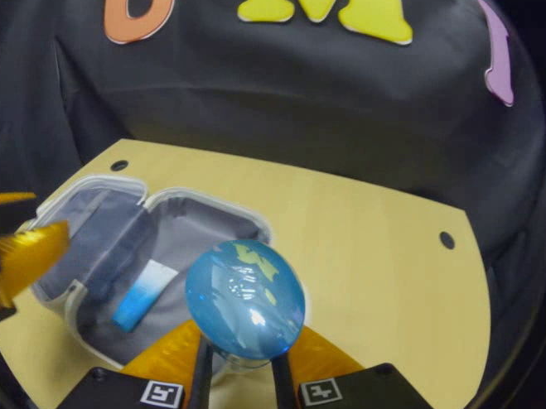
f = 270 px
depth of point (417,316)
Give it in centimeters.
34.5 centimeters.
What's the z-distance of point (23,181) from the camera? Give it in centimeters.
58.9 centimeters.
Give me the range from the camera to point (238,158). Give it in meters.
0.665 meters.
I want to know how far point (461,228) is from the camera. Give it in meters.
0.511 meters.
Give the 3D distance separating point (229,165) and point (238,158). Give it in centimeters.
3.9 centimeters.
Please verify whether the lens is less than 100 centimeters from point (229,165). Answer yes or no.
Yes.
